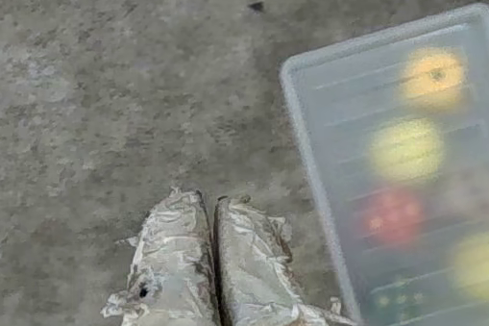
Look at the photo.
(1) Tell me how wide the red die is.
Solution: 2.1in
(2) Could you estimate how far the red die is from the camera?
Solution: 21.4in
